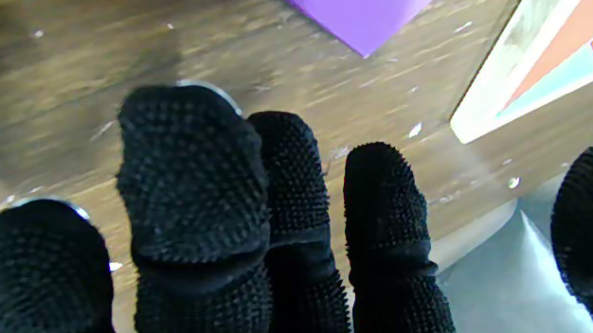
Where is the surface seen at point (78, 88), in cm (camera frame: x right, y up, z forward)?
(-4.3, 1.5, 10.1)

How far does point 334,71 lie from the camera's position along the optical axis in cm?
14.7

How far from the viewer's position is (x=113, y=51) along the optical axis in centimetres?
9.8

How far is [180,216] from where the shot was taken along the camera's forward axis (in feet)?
0.204

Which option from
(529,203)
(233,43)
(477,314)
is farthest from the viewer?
(529,203)

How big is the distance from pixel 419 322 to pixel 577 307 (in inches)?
18.11

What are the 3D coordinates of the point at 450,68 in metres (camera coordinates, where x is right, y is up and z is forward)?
(0.053, 0.034, 0.187)

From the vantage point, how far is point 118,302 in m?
0.204

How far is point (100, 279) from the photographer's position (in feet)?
0.250

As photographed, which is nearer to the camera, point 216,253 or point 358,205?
point 216,253

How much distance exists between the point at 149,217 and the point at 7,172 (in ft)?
0.205

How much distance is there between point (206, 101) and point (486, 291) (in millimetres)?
494

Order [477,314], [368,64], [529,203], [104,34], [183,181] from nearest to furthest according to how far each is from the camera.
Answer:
[183,181] < [104,34] < [368,64] < [477,314] < [529,203]

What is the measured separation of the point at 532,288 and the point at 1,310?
513 millimetres

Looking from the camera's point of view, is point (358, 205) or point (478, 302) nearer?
point (358, 205)

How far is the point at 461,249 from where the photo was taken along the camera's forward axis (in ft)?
1.722

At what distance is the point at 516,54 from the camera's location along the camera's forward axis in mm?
172

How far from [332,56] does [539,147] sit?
29.7 cm

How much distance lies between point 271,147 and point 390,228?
35 mm

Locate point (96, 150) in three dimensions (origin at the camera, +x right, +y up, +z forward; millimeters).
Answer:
(-47, 4, 119)

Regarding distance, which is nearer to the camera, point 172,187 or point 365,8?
point 172,187

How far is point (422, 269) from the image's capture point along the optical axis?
0.382 feet

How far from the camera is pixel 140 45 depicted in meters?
0.100
